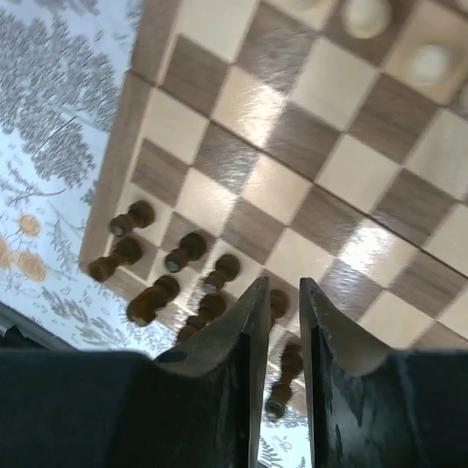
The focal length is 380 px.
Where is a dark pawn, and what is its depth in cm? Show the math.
Position in the image: (140, 214)
Opposite edges: (109, 228), (152, 209)
Size in pixels = sqrt((152 - 109)^2 + (228 - 209)^2) = 47 px
Actual size: about 2.8 cm
Depth = focal length * actual size / size in pixels = 380 * 2.8 / 47 = 22.6 cm
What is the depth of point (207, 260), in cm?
22.7
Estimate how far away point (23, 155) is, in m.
0.27
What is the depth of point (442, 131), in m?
0.16
